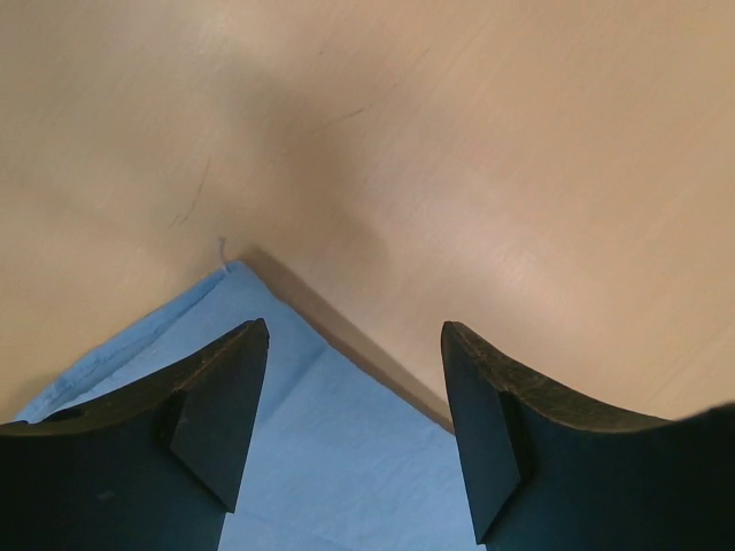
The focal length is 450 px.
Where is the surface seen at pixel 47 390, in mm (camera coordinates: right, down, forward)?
(-134, 45, 184)

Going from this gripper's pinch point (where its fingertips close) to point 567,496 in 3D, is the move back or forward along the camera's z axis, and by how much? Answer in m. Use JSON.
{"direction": "back", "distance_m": 0.089}

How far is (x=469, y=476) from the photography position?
0.115m

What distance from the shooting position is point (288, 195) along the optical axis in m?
0.172

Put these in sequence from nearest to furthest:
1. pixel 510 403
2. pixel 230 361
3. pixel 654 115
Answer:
pixel 510 403, pixel 230 361, pixel 654 115

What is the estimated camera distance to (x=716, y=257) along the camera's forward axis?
21.0 centimetres

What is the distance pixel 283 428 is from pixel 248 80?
0.142 metres

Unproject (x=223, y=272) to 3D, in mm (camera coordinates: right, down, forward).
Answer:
(-58, -4, 178)

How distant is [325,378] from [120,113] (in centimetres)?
12.8

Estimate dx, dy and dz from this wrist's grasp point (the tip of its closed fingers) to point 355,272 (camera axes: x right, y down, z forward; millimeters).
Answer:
(0, -20, 37)

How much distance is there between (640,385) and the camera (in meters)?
0.230

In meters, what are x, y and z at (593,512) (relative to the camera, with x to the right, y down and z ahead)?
(0.029, 0.030, 0.057)

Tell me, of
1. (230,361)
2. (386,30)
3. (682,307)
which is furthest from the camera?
(682,307)

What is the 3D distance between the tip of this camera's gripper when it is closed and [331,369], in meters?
0.052

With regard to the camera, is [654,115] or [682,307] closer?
[654,115]

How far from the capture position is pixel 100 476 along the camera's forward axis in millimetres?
60

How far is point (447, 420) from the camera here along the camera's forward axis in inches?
8.61

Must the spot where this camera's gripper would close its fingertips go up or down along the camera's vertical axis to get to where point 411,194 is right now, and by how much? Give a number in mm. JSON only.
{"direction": "up", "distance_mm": 51}

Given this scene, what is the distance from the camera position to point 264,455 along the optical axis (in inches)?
7.94

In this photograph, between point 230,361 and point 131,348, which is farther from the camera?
point 131,348

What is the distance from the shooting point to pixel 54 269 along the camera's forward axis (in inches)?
6.65

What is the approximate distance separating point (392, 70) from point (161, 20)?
0.259ft

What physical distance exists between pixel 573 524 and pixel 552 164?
0.502ft

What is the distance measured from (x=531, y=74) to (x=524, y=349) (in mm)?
119

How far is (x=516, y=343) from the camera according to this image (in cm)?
21.0

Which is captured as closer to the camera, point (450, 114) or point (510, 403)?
point (510, 403)

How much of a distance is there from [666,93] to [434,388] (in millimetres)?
158
